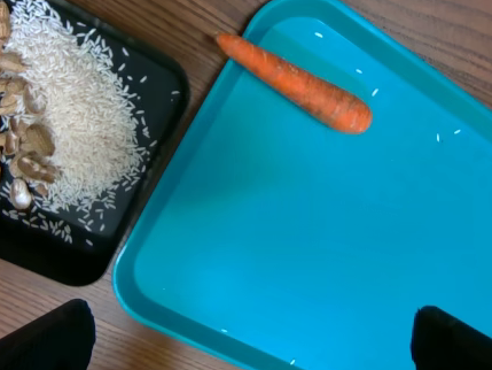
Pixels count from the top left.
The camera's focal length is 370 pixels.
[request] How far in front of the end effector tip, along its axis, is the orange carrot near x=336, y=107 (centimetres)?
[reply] 19.8 centimeters more.
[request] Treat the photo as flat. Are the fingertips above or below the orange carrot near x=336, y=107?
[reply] The fingertips appear below the orange carrot near x=336, y=107 in the photo.
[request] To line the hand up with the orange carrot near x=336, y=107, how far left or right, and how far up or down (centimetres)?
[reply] Roughly 6.0 centimeters to the right and 0.6 centimeters up.
